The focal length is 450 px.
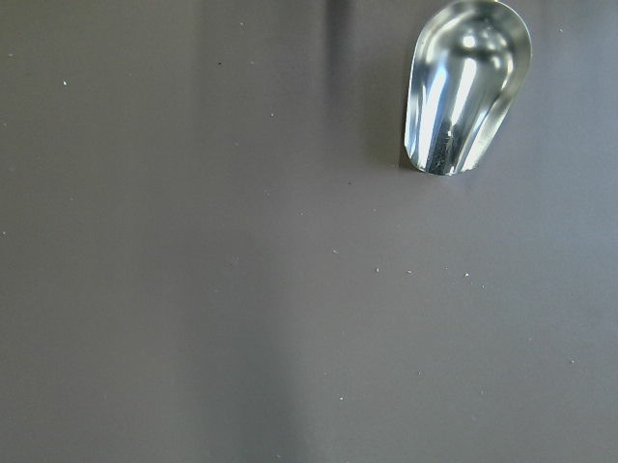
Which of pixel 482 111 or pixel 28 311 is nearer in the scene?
pixel 482 111

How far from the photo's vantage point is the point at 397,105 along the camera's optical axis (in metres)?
0.416

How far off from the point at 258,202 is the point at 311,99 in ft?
0.354

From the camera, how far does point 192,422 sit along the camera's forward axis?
40.7 cm

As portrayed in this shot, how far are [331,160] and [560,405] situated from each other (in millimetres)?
303

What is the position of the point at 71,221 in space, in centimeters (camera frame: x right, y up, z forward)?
(-22.3, 0.8, 41.8)

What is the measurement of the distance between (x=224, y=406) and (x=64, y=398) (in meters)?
0.149

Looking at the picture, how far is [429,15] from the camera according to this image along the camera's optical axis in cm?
41.9

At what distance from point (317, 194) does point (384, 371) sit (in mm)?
173

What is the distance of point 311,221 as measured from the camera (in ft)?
1.353

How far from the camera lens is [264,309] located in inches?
16.13

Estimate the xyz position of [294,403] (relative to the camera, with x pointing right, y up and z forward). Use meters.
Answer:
(-0.014, -0.158, 0.405)

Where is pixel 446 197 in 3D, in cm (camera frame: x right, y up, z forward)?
(12.5, 3.0, 41.1)

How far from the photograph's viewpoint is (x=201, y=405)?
0.407m

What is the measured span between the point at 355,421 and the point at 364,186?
8.40 inches

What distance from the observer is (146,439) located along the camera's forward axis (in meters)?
0.407

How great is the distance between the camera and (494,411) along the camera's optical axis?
40.1 centimetres

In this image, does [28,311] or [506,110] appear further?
[28,311]

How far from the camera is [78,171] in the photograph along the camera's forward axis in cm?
42.0

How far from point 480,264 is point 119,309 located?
1.097 ft
